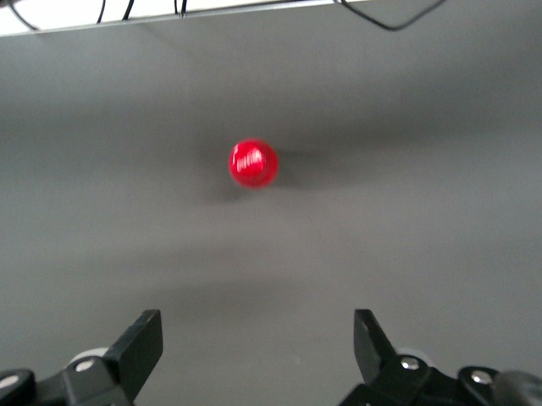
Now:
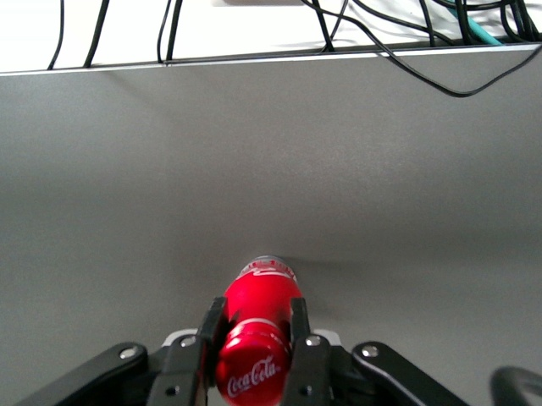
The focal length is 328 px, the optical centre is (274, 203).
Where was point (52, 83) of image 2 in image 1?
[103, 34]
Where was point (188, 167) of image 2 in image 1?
[203, 90]
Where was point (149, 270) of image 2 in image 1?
[183, 161]
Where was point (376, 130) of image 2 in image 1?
[332, 58]
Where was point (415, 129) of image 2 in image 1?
[360, 56]
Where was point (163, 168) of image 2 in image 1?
[186, 92]
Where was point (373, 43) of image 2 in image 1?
out of view
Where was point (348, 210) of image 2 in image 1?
[314, 115]
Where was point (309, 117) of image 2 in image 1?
[285, 50]
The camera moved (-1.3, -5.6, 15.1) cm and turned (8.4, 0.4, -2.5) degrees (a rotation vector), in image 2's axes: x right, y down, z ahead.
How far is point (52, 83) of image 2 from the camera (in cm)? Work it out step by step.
Same point in image 1: (103, 34)
Lens distortion: small
With the camera's turn undone = (103, 34) rotated by (-8.4, -0.4, 2.5) degrees = (117, 84)
Disparity in x = 117 - 52 = 65 px
Pixels from centre = 117 - 274 = -157 px
Depth = (focal length · move right - pixels from centre · move ahead) / disparity = (328 · (-1.3) - (-157) · 15.1) / 65 = (-426.4 - (-2370.7)) / 65 = 1944.3 / 65 = 29.9 cm
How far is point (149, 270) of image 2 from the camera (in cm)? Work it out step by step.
Same point in image 1: (183, 161)
Lens distortion: small
With the camera's turn undone = (183, 161) rotated by (-8.4, -0.4, 2.5) degrees = (182, 205)
Disparity in y = 205 - 270 = -65 px
Pixels from centre = 205 - 203 = 2 px
Depth = (focal length · move down - pixels from centre · move ahead) / disparity = (328 · (-5.6) - 2 · 15.1) / (-65) = (-1836.8 - 30.2) / (-65) = -1867 / (-65) = 28.7 cm
